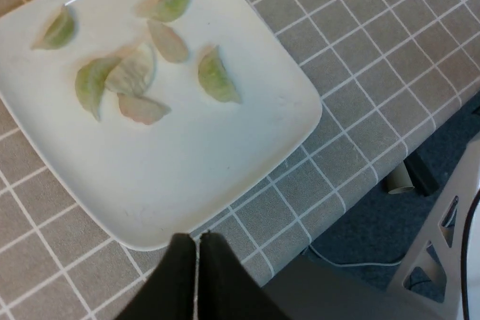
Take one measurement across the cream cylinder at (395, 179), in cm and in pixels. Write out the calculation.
Physical size ~ 7.7 cm
Edges: (385, 184), (409, 174)
Size in pixels = sqrt((409 - 385)**2 + (184 - 174)**2) = 26 px
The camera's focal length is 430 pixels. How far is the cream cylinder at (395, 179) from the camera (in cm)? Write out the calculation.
Distance = focal length * physical size / size in pixels = 430 * 7.7 / 26 = 127.3 cm
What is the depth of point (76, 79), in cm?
35.8
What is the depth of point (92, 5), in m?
0.383
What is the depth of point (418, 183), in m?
1.346
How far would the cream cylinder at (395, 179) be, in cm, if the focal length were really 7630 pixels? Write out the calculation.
Distance = focal length * physical size / size in pixels = 7630 * 7.7 / 26 = 2259.7 cm
